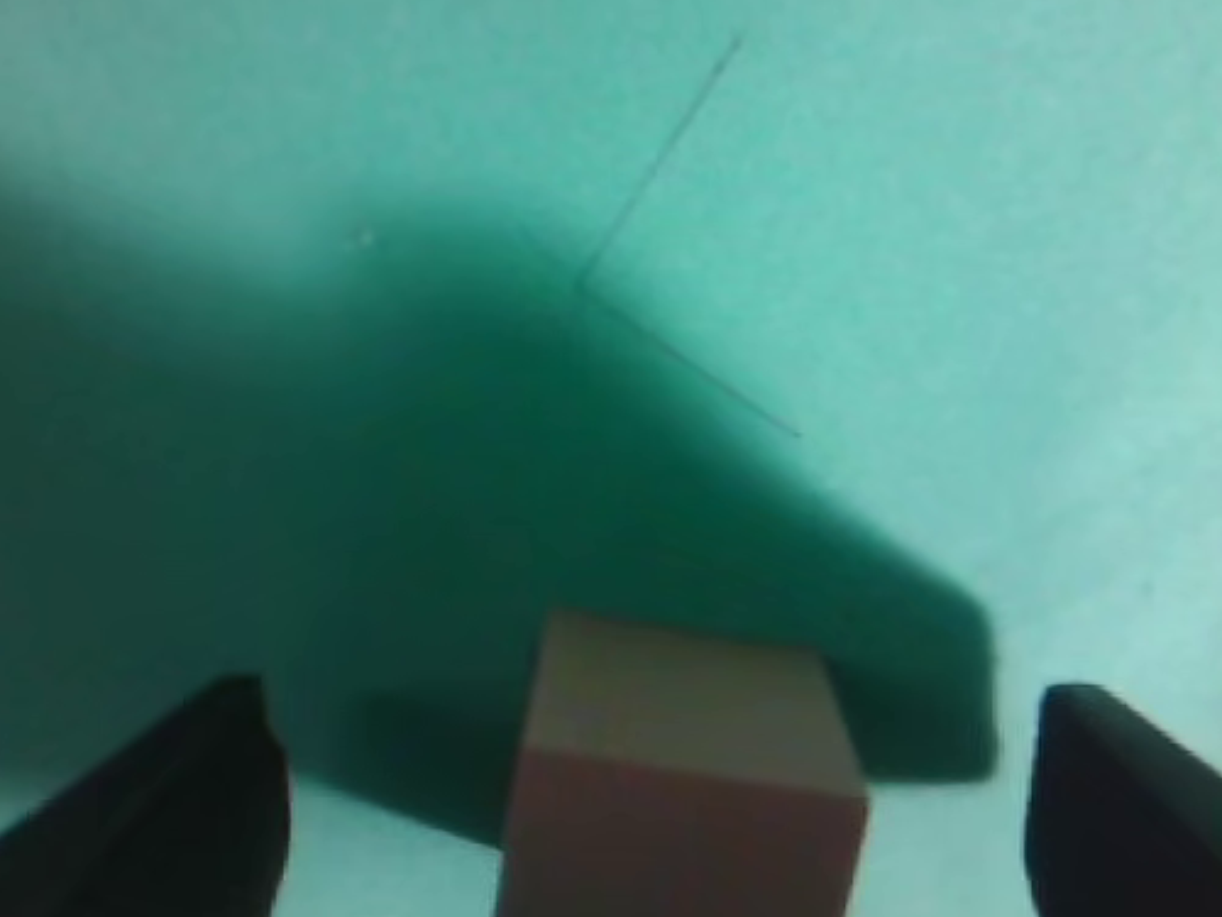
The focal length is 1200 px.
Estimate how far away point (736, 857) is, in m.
0.098
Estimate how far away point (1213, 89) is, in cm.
12.0
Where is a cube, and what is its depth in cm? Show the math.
Position in the image: (680, 844)
Opposite edges: (506, 821), (853, 878)
Apparent span = √((853 − 506)² + (878 − 821)²) = 352 px
Actual span ≈ 2.9 cm
Depth = focal length × actual span / apparent span = 1200 × 2.9 / 352 = 9.9 cm
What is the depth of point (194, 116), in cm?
12.1
